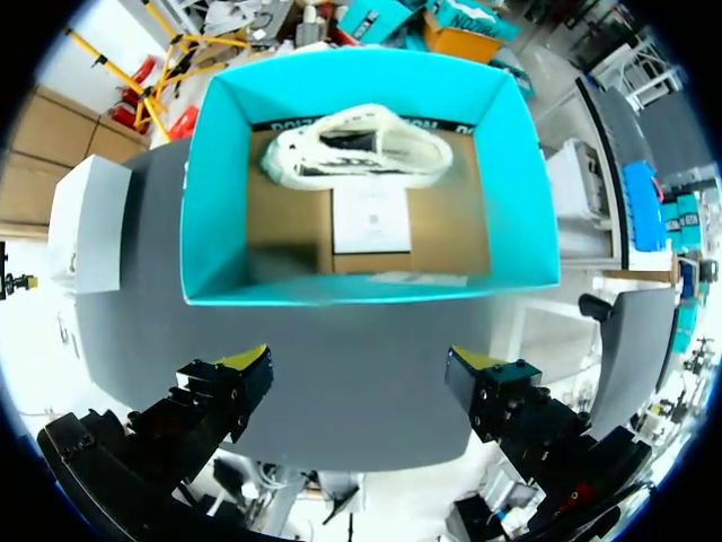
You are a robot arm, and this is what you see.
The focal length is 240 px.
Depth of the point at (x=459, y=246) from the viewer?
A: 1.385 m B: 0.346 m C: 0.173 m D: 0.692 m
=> B
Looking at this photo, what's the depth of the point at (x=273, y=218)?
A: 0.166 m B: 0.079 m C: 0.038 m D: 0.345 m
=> D
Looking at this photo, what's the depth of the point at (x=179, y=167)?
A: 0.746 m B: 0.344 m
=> B
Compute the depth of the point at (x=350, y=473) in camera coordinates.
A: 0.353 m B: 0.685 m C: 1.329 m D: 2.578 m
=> A
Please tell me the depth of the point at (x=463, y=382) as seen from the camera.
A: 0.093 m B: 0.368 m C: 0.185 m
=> A
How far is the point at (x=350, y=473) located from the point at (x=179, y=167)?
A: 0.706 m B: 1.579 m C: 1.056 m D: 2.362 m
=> A
